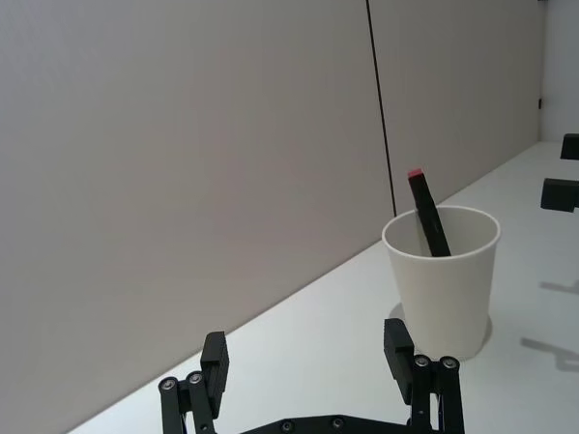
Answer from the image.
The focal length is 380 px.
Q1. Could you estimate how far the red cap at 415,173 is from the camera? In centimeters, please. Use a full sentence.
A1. The distance between the lens and the red cap at 415,173 is 34.2 cm.

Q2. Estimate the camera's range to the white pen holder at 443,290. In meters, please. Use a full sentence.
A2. Seen from the camera, the white pen holder at 443,290 lies at a depth of 0.288 m.

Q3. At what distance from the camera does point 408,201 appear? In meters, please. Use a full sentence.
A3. The camera is separated from point 408,201 by 0.562 m.

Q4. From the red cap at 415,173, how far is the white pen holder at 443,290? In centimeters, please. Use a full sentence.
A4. As the crow flies, the red cap at 415,173 to the white pen holder at 443,290 is 10.9 cm.

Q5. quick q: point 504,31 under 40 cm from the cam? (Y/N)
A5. N

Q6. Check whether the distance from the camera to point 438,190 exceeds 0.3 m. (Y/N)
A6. Y

